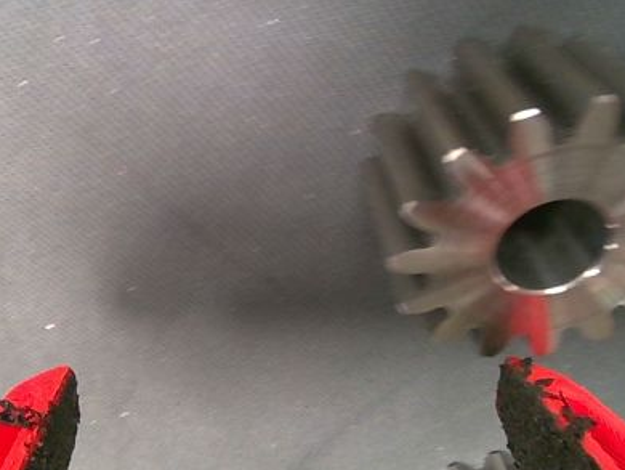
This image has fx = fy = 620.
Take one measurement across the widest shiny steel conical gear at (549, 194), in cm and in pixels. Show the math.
True size ≈ 4.5 cm
Edges: (511, 39), (585, 335)
Size in pixels = √((585 − 511)² + (335 − 39)²) = 305 px
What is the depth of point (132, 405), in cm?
13.6
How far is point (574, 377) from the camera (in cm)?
13.3
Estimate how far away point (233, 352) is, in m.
0.13
